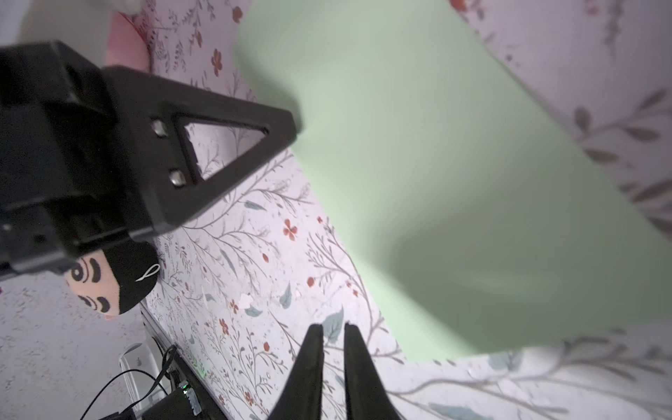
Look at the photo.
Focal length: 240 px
Give the depth of the surface at (296,381) relative to the camera. Round it. Answer: around 0.07m
What depth would a depth sensor at the camera report for the surface at (257,377)? Round it. Answer: around 0.24m
The surface at (227,235) closer than the surface at (524,104)? Answer: no
Let me know the depth of the surface at (274,137). Round it. Answer: around 0.13m
Tell me by how much the surface at (284,224) is farther from the camera than the surface at (121,230). Round it. Answer: around 0.07m
